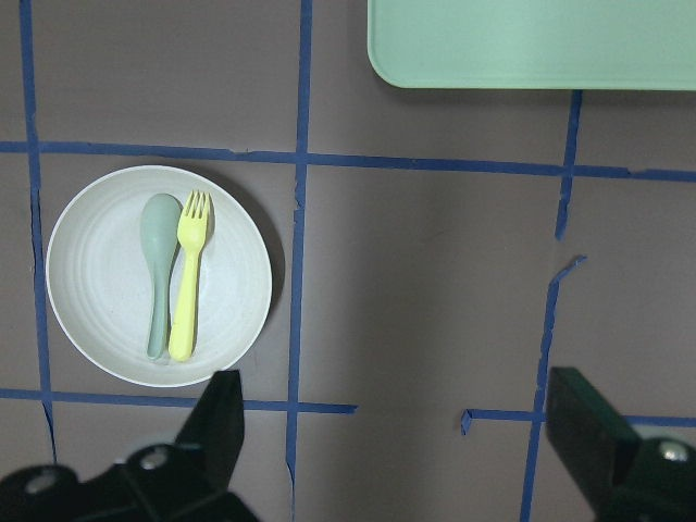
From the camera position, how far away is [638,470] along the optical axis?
0.096 metres

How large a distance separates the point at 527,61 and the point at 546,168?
9.3 centimetres

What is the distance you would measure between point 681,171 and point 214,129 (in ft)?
1.369

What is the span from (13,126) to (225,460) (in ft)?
1.477

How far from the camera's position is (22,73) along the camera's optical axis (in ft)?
1.437

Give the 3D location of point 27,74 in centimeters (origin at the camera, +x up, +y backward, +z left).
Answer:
(16.0, -43.8, 28.5)

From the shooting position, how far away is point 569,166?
1.487 feet

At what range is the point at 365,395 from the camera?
1.609ft

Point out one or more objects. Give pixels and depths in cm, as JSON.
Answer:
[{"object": "plate", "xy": [98, 283], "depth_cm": 46.8}]

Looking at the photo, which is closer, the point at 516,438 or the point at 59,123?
the point at 59,123

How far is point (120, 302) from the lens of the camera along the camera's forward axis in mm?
474

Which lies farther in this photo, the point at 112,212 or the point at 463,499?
the point at 463,499

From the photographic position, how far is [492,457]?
0.502m

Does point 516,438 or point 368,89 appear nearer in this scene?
point 368,89

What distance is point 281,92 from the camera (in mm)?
442

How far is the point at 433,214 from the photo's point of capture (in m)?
0.460

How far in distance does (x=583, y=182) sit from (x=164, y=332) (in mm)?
403

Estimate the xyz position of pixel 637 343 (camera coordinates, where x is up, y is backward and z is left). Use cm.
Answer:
(-8.0, -48.2, -26.6)
